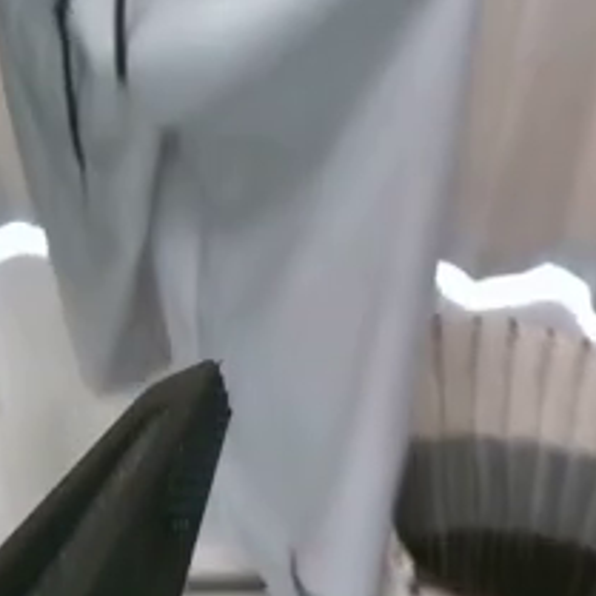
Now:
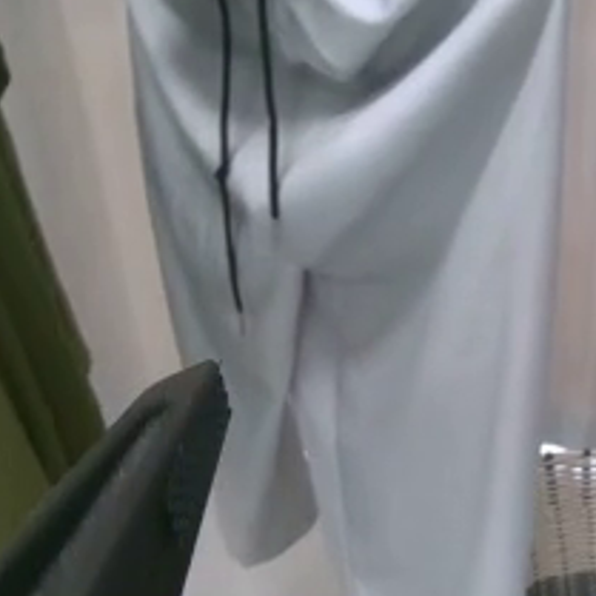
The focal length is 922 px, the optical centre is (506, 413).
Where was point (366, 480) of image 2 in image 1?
[232, 360]
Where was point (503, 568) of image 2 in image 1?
[374, 486]
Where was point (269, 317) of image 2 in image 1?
[119, 172]
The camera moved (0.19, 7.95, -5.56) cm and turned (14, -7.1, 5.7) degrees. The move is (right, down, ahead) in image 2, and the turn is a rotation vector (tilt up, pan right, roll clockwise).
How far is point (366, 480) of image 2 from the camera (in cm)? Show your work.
Match in image 1: (232, 360)
Lens distortion: small
Corrected for the turn = (232, 360) rotated by (-14, 7.1, -5.7) degrees = (356, 607)
Parallax in y = 607 - 480 = 127 px
Pixels from centre = 607 - 413 = 194 px
Depth = (focal length * move down - pixels from centre * move ahead) / parallax = (922 * 7.95 - 194 * (-5.56)) / 127 = (7329.9 - (-1078.64)) / 127 = 8408.54 / 127 = 66.2 cm
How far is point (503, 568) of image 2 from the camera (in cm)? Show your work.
Match in image 1: (374, 486)
Lens distortion: small
Corrected for the turn = (374, 486) rotated by (-14, 7.1, -5.7) degrees = (505, 728)
Parallax in y = 728 - 568 = 160 px
Pixels from centre = 728 - 413 = 315 px
Depth = (focal length * move down - pixels from centre * move ahead) / parallax = (922 * 7.95 - 315 * (-5.56)) / 160 = (7329.9 - (-1751.4)) / 160 = 9081.3 / 160 = 56.8 cm
